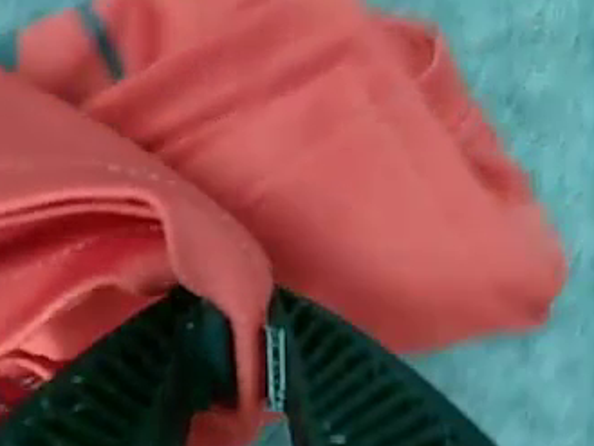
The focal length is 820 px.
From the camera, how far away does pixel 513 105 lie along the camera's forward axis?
221 millimetres

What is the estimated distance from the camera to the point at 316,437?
0.318 ft

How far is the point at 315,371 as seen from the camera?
109 mm

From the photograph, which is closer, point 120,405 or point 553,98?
point 120,405

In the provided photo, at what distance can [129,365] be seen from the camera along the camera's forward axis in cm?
10.8

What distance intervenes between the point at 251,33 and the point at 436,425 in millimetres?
98

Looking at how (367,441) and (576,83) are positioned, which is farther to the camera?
(576,83)

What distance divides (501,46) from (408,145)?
5.9 cm

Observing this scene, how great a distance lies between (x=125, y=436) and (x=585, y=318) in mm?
171

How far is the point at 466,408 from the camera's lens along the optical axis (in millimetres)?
232

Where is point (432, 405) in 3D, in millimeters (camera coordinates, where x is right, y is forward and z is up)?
(16, 100, -22)

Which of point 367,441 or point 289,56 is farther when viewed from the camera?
point 289,56

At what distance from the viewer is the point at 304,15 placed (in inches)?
6.70

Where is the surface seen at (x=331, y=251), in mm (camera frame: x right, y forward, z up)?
(7, 179, -6)

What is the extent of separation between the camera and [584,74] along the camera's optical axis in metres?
0.223

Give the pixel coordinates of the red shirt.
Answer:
(322,154)

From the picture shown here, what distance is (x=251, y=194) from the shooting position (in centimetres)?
17.4

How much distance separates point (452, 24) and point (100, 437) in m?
0.158
